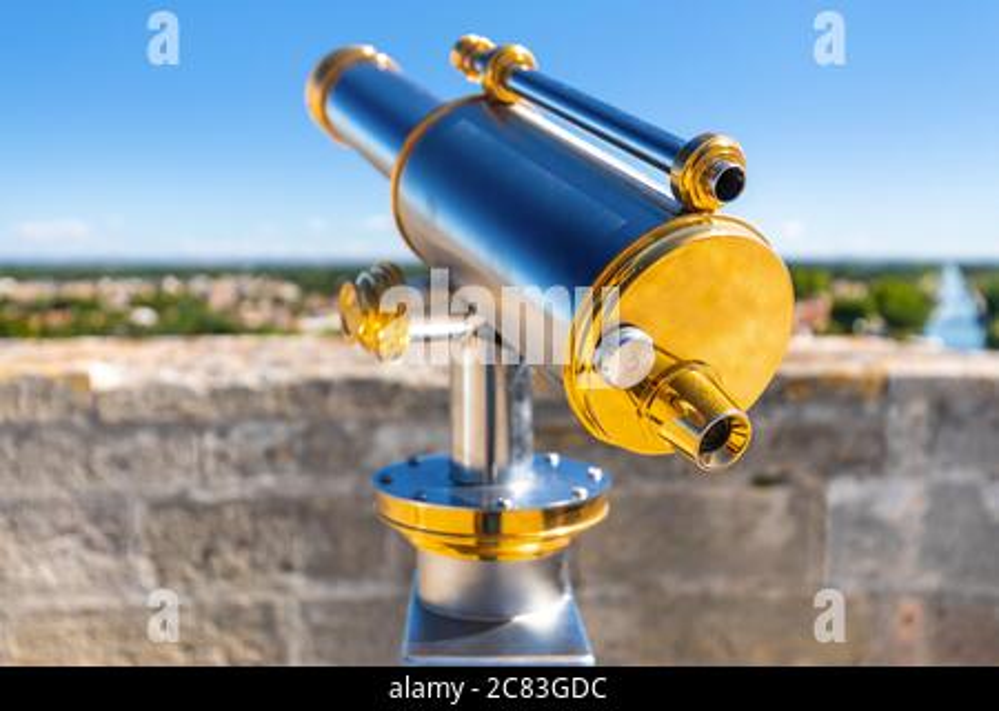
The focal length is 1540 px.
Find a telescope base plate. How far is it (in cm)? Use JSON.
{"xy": [498, 638], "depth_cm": 146.5}
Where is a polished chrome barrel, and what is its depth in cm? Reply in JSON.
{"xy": [576, 241], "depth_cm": 122.2}
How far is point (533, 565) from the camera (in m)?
1.497
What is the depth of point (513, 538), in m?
1.445
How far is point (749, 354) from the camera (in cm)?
124.1
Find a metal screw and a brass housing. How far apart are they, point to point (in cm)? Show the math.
Metal screw: pixel (624, 356), depth ≈ 114.6 cm
Brass housing: pixel (687, 338), depth ≈ 119.6 cm
Gap across the image ≈ 5.4 cm
Depth gap = 119.6 - 114.6 = 5.0 cm
Distance = sqrt(gap across the image^2 + depth gap^2) = sqrt(5.4^2 + 5.0^2) = 7.4 cm
